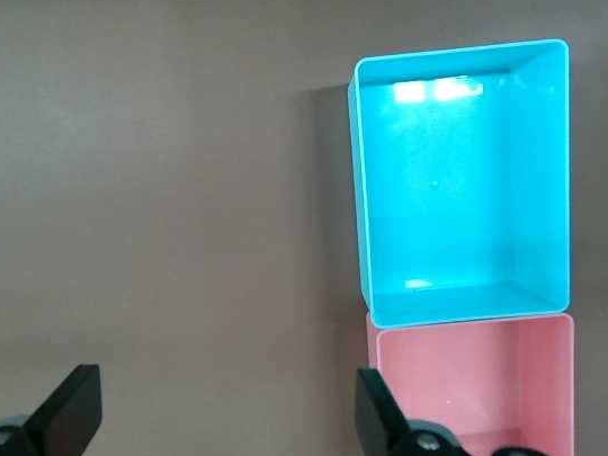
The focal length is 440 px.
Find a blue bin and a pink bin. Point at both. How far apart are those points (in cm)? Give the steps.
Blue bin: at (458, 132), depth ~ 59.4 cm
Pink bin: at (489, 380), depth ~ 63.1 cm
Difference in the image plane ~ 36.0 cm
Depth difference = 63.1 - 59.4 = 3.7 cm
Distance = sqrt(difference in the image plane**2 + depth difference**2) = sqrt(36.0**2 + 3.7**2) = 36.2 cm
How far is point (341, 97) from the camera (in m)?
0.590
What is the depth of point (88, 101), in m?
0.598
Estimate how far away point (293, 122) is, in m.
0.595
